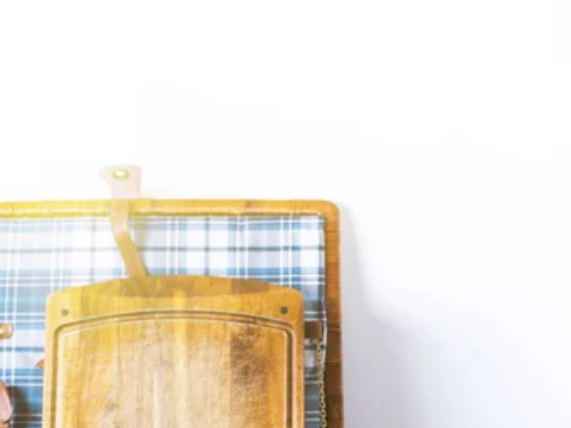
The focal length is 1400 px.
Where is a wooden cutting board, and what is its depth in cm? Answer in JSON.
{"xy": [172, 391], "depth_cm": 140.7}
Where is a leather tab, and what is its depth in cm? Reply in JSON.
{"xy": [120, 213], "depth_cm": 151.2}
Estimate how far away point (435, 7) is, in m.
1.548
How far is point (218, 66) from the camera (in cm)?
155.7
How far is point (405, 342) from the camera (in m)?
1.567
